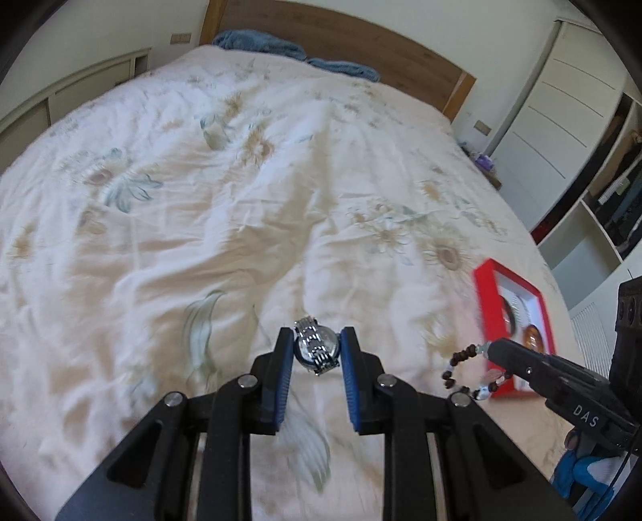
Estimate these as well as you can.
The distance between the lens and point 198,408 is 66 mm.
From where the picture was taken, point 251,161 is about 336 mm away.
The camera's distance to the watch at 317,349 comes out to 111 mm.
